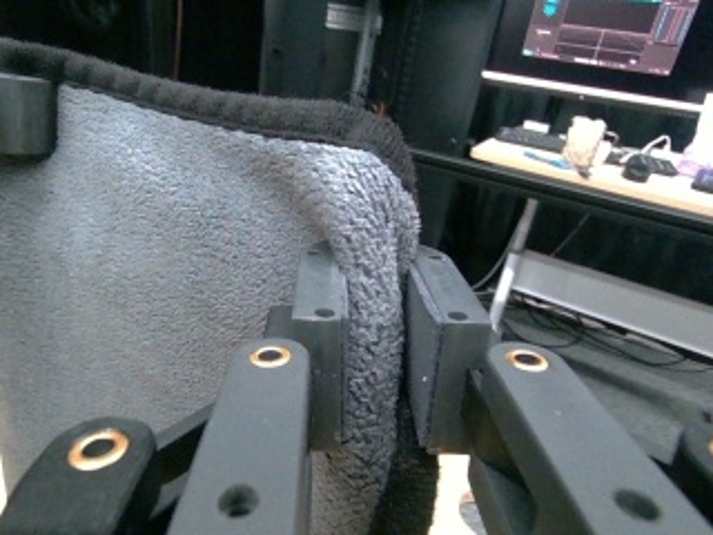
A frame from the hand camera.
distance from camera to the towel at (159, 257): 0.125 m
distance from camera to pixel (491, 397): 0.068 m
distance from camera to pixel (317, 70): 1.534 m
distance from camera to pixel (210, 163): 0.113 m
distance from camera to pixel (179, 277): 0.121 m
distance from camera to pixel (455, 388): 0.079 m
